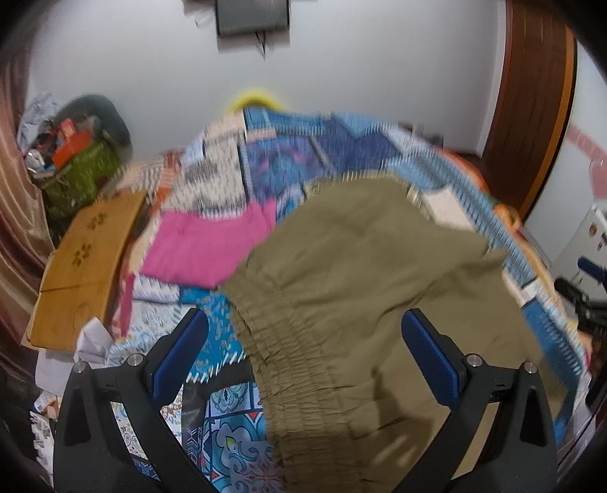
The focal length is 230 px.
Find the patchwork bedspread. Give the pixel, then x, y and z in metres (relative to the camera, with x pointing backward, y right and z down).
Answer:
(266, 159), at (-0.566, -0.099, -0.216)

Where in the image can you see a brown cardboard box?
[84, 262]

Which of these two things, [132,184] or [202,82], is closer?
[132,184]

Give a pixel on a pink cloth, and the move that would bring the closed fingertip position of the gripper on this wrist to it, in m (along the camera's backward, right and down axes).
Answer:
(205, 243), offset (-0.266, -0.180, -0.036)

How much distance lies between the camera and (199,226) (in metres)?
0.43

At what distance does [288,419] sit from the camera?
13.9cm

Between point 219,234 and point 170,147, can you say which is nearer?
point 219,234

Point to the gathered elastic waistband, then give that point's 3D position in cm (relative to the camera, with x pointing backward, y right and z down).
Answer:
(300, 364), at (-17.6, -0.4, 10.0)

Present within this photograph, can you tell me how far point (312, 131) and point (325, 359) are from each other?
64.1cm

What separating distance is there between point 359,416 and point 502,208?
21.34 inches

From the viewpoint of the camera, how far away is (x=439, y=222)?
0.39m

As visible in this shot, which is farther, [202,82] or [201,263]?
[202,82]

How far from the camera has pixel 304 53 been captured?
1045 millimetres

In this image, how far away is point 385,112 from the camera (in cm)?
142.7

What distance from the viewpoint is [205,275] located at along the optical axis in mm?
352

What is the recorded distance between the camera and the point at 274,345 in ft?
0.63

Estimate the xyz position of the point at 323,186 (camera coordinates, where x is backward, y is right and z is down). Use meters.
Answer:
(-0.400, 0.032, -0.102)

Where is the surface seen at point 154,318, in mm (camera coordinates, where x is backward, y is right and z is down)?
(-289, -229, 114)

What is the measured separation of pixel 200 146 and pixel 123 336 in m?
0.55

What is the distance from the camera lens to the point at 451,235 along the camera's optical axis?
30.3 centimetres
